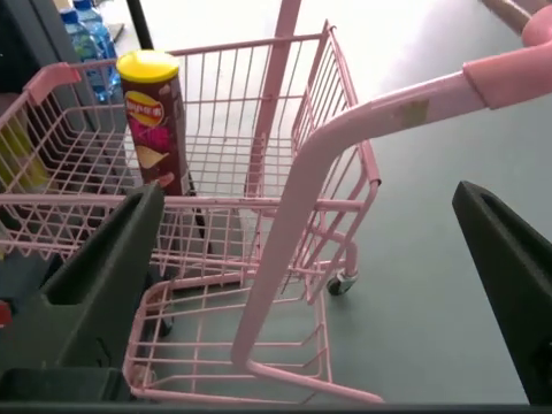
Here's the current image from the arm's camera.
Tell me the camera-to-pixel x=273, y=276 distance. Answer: 33.1 centimeters
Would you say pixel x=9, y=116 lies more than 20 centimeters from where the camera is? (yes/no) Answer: Yes
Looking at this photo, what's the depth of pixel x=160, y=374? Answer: 73.3 centimeters
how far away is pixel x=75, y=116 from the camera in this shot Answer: 55.4 centimeters
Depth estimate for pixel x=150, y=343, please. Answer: 73.5 centimeters
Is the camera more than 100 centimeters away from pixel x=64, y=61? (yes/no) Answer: No
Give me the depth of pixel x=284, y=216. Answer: 27.5 centimeters
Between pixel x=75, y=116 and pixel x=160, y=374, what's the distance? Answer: 49.9 centimeters
